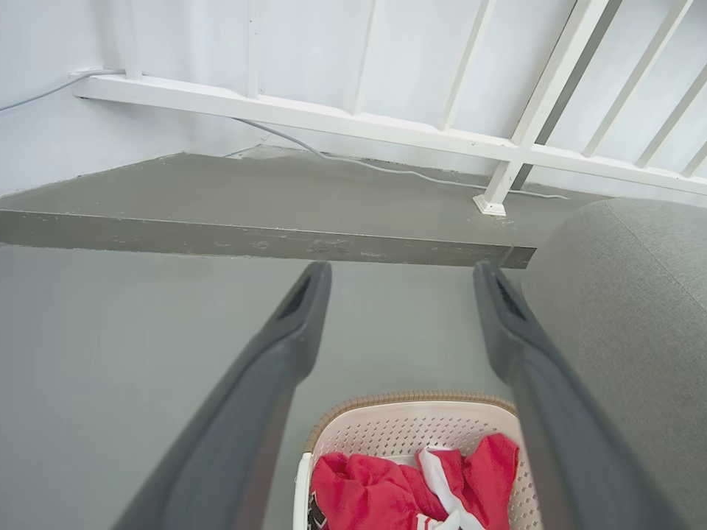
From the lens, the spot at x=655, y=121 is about 85 centimeters away.
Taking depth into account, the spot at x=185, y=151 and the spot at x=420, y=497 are 77 centimeters apart.
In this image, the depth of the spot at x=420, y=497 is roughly 41 centimeters.
